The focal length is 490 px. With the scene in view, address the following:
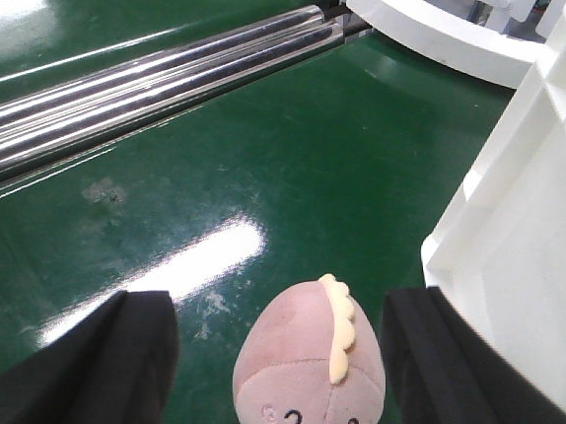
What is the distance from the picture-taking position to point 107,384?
3.22 inches

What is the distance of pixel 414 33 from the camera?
0.506 meters

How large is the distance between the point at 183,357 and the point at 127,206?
13.0cm

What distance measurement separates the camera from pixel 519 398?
0.075 metres

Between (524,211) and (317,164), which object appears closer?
(524,211)

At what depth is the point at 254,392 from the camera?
8.91 inches

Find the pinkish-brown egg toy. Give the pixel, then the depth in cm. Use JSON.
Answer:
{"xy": [309, 378], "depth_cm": 21.9}

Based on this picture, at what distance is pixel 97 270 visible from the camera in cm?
34.3

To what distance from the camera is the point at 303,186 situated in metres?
0.407

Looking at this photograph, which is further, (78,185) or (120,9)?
(120,9)

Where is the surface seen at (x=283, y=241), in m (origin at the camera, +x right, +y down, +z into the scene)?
(0.001, 0.022, 0.373)

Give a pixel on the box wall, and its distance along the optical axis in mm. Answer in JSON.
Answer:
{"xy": [528, 279], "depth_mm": 255}

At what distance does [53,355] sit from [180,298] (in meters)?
0.258

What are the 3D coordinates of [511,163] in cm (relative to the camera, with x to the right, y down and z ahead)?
(12.4, -2.7, 26.6)

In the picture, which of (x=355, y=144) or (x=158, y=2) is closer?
(x=355, y=144)

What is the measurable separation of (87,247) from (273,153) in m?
0.171

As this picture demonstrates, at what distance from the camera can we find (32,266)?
340 mm

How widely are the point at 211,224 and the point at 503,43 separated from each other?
13.47 inches

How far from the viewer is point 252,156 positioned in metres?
0.423
